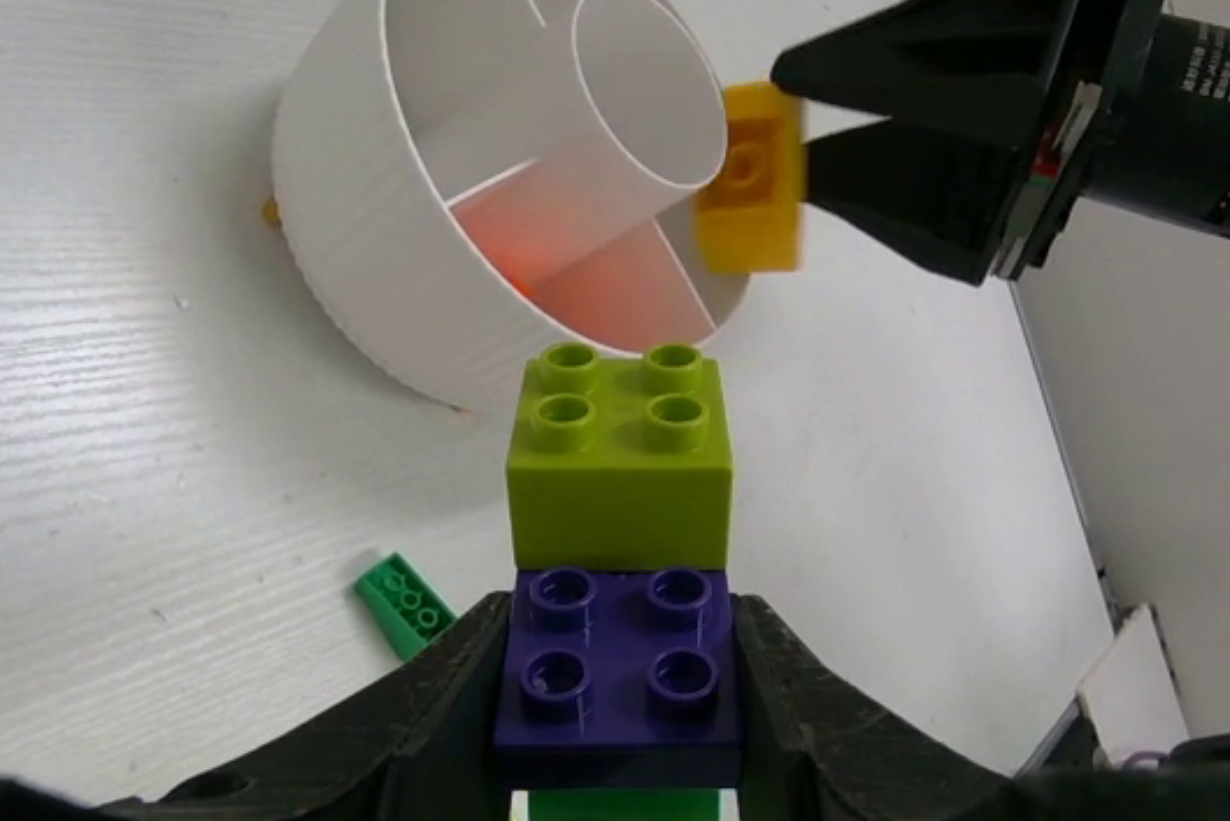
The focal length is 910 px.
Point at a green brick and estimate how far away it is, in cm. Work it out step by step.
Position in the image: (621, 454)
Opposite edges: (508, 458), (731, 458)
Size in the image = 731 - 508 = 223 px
Real size ≈ 3.2 cm
Depth = focal length * real size / size in the image = 910 * 3.2 / 223 = 13.1 cm
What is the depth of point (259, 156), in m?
0.299
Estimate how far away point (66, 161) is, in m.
0.257
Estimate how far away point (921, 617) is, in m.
0.544
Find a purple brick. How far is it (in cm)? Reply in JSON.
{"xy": [617, 675], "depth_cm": 12.0}
